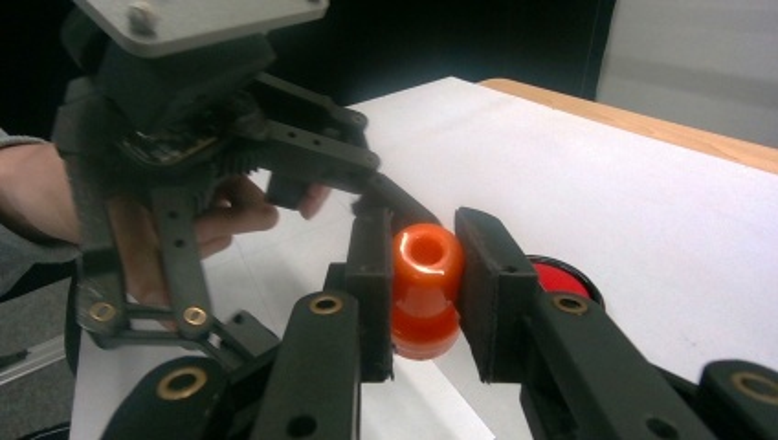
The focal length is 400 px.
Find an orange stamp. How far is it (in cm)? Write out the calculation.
Pixel: (424, 318)
Endpoints: (425, 358), (429, 225)
Size in pixels = sqrt((429 - 425)^2 + (358 - 225)^2) = 133 px
Physical size ≈ 3.2 cm
Distance from the camera = focal length * physical size / size in pixels = 400 * 3.2 / 133 = 9.6 cm
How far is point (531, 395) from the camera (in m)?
0.070
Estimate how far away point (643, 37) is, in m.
1.463
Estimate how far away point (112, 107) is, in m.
0.124
